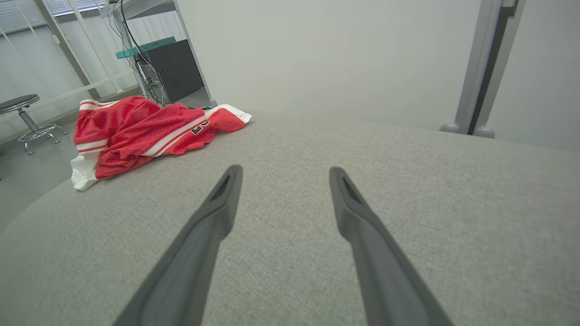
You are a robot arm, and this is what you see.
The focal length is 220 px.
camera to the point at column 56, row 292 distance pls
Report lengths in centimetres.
Approximately 20.5 centimetres.
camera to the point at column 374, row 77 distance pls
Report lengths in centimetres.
Approximately 58.4 centimetres.
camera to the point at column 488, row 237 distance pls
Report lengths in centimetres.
Approximately 16.2 centimetres.
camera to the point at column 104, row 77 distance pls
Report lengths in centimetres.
Approximately 255.4 centimetres.
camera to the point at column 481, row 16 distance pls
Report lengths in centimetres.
Approximately 40.2 centimetres.
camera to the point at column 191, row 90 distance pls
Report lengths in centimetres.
Approximately 225.7 centimetres.
